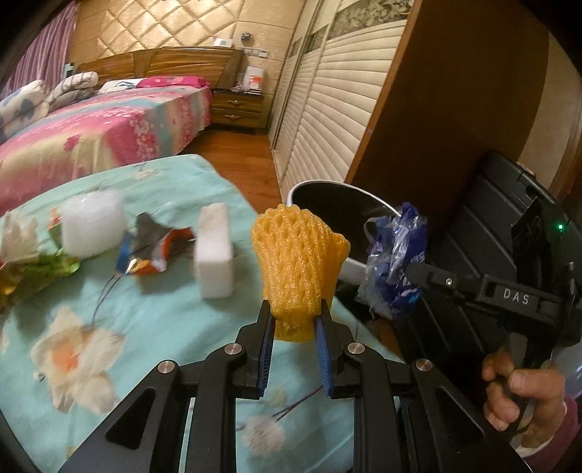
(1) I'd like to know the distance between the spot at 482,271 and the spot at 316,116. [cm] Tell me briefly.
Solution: About 81.2 centimetres.
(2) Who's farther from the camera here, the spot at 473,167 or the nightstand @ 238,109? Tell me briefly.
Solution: The nightstand @ 238,109 is farther.
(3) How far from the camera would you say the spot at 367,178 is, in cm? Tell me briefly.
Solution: Estimated at 44.4 centimetres.
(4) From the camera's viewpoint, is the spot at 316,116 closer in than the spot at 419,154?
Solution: no
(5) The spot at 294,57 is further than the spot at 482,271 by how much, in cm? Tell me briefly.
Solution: Just about 98.0 centimetres.
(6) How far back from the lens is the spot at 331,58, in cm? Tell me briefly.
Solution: Close to 67.8 centimetres.
